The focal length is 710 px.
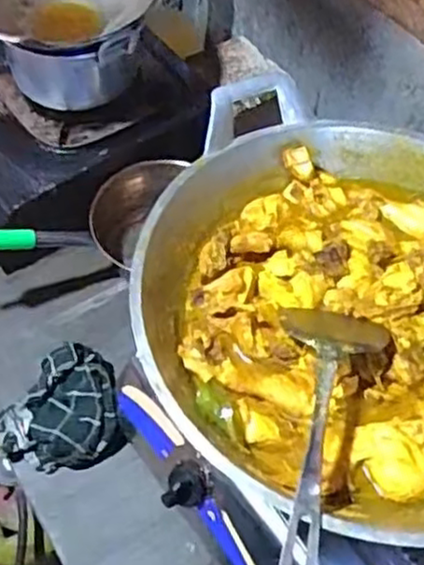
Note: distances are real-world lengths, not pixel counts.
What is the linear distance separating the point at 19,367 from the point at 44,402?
3.18 inches

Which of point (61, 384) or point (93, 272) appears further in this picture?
point (93, 272)

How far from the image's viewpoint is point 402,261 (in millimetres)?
696

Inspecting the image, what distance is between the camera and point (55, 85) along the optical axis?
885mm

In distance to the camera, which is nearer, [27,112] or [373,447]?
[373,447]

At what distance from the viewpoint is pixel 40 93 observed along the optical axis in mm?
907

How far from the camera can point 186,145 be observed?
912 mm

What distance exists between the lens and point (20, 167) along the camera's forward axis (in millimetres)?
905

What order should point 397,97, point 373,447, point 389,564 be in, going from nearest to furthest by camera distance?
1. point 373,447
2. point 389,564
3. point 397,97

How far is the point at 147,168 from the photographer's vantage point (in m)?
0.94

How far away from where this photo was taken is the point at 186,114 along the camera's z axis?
2.996ft

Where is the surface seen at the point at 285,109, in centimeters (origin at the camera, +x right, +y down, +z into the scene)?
(7.6, -18.1, 74.4)

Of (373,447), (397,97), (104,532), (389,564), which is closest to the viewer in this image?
(373,447)

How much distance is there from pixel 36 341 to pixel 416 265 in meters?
0.46

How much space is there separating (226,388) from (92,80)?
456 millimetres

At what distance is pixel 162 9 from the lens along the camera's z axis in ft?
3.38

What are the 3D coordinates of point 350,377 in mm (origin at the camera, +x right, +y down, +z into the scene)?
(120, 82, 625)

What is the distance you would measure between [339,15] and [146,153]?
302 millimetres

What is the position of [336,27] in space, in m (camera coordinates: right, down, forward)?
(0.162, -0.332, 0.925)

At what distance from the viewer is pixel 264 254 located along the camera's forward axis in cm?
69.7

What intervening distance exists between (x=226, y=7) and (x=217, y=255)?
526 mm

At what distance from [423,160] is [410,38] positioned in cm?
15.9

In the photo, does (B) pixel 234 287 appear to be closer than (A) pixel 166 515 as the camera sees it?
Yes
